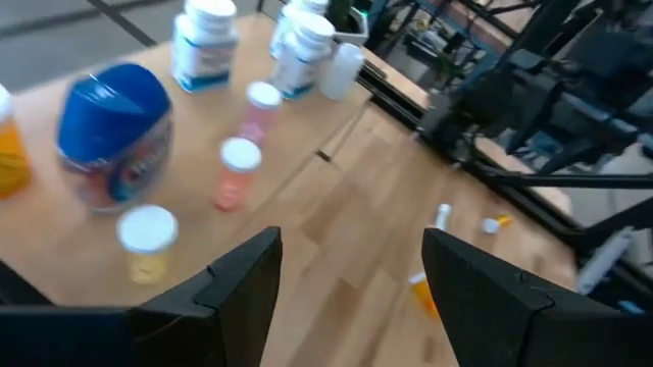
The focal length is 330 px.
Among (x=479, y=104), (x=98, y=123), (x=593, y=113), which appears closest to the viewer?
(x=98, y=123)

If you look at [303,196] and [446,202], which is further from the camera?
[446,202]

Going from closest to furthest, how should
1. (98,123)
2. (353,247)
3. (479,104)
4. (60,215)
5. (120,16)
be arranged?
(98,123) < (60,215) < (353,247) < (479,104) < (120,16)

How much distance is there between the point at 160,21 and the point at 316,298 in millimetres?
2059

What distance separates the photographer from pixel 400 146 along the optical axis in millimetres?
664

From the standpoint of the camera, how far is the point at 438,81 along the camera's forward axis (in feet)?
8.345

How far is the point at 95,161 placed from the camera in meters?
0.177

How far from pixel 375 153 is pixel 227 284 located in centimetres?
56.9

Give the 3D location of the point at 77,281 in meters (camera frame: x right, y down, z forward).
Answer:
(-0.152, 0.058, 0.198)

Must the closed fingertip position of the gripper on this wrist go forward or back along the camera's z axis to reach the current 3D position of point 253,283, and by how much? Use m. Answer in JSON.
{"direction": "back", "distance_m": 0.035}

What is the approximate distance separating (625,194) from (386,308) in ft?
1.740

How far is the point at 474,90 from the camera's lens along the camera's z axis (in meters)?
0.610

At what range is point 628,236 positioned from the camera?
2.014 feet

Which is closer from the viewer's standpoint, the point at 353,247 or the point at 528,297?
the point at 528,297

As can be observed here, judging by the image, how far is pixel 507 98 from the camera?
598 millimetres

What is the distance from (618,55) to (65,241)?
47.4 cm

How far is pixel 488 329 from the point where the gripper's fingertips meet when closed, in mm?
47

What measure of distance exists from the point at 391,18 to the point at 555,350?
256.5 cm

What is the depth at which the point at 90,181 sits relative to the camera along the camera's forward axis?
18.9cm

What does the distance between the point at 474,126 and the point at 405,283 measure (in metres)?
0.376

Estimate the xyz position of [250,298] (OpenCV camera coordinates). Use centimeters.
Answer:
(-1.7, 2.5, 7.3)

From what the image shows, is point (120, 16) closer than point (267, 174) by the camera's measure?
No

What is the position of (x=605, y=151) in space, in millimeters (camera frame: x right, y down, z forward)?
(296, -37, 349)

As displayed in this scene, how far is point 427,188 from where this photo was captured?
621mm

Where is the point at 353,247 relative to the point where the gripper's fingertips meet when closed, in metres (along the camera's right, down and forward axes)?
(0.026, 0.069, 0.367)

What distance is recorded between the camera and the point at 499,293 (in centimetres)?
6.7

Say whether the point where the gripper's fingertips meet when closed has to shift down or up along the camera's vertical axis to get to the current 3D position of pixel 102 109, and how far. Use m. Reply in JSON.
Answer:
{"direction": "up", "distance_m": 0.059}
